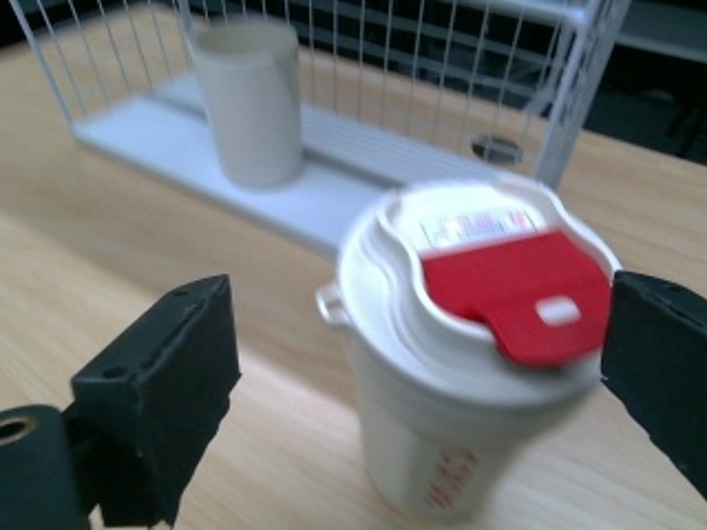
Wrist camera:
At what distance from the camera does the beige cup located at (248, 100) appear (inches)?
about 12.5 inches
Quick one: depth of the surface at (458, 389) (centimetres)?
about 12.3 centimetres
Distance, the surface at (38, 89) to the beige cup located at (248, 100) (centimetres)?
about 33.1 centimetres
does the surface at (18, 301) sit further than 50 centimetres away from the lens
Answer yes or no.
no
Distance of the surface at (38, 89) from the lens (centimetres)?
about 51.2 centimetres
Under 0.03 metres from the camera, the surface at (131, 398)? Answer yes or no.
no
